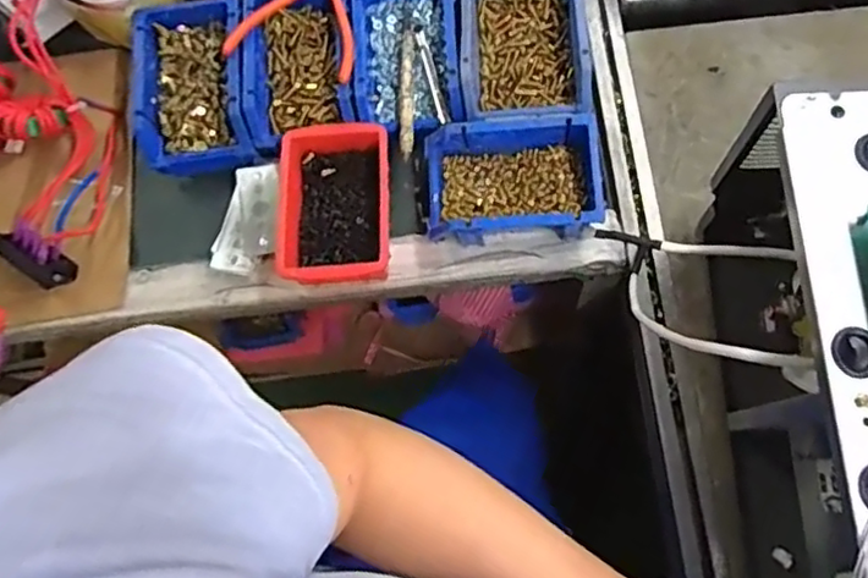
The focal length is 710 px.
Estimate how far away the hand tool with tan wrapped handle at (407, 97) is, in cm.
69.8
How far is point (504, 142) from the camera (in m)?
0.628
